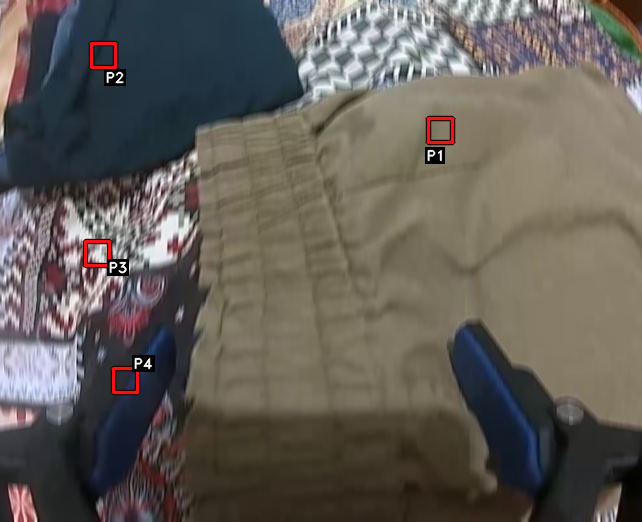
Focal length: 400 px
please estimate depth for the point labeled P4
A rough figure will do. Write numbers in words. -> eighty-one millimetres
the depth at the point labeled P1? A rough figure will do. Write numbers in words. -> one hundred sixty-three millimetres
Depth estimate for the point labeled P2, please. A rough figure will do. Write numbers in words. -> two hundred seventy-eight millimetres
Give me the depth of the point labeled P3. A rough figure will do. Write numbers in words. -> two hundred fifty-five millimetres
